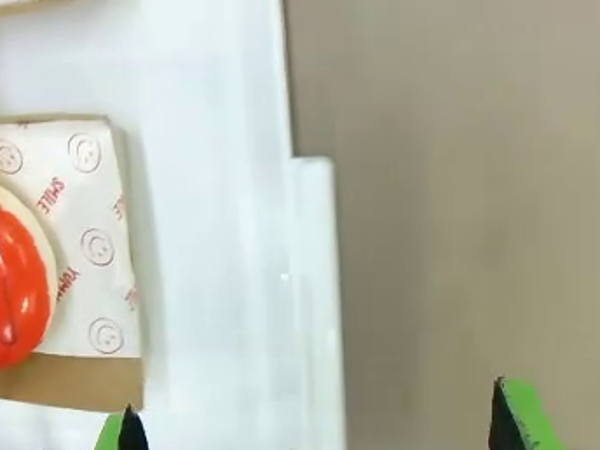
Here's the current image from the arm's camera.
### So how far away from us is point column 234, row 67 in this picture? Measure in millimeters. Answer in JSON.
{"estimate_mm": 246}

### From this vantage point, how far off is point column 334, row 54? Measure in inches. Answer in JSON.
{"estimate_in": 9.7}

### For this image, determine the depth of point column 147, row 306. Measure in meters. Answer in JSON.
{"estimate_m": 0.279}

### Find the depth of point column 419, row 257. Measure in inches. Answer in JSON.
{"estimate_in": 10.4}

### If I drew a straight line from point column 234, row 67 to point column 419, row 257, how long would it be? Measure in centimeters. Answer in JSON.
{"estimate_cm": 11.0}

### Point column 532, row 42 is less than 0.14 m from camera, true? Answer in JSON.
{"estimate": false}

